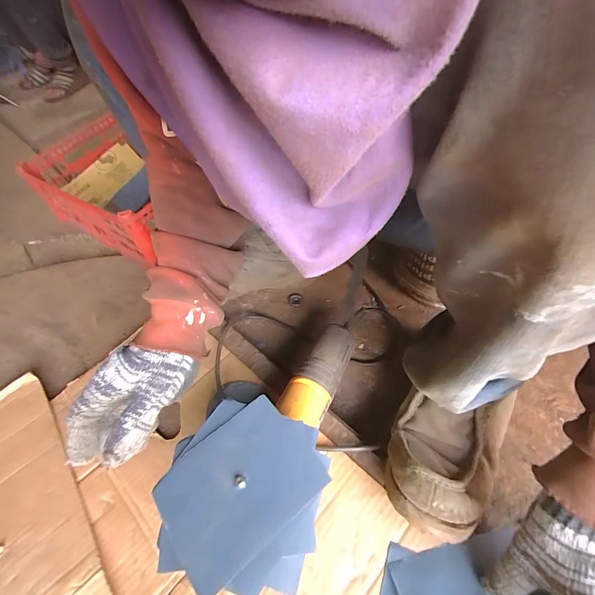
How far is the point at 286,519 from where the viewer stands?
297 millimetres

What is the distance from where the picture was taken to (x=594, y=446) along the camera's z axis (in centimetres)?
25.5

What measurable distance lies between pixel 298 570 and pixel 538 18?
1.192 feet

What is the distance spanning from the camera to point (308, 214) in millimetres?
191

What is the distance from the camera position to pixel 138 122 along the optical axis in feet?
1.111

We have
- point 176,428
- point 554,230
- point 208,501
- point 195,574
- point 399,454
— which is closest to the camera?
point 554,230

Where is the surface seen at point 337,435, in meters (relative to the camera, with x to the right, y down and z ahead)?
(0.052, 0.178, 0.432)

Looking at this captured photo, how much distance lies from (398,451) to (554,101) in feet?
1.203

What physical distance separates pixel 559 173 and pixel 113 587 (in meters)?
0.500

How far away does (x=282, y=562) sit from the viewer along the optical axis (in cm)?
28.0

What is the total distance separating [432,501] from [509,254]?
288mm

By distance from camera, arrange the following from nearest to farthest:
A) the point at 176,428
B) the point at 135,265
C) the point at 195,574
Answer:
the point at 195,574, the point at 176,428, the point at 135,265

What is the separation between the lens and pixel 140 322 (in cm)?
60.3

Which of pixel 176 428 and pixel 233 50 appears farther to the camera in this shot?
pixel 176 428

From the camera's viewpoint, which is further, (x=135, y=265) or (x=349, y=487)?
(x=135, y=265)

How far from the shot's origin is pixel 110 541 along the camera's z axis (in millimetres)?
377

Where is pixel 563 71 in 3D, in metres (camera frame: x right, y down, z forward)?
(0.066, -0.056, 0.085)

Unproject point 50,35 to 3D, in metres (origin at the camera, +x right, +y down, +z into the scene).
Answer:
(-0.911, -0.968, 1.242)

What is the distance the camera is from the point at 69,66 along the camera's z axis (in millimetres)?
1446

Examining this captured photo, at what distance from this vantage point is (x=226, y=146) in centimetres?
15.3

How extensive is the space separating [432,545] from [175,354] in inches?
12.83

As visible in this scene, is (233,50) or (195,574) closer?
(233,50)

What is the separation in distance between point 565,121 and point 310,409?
0.368 meters
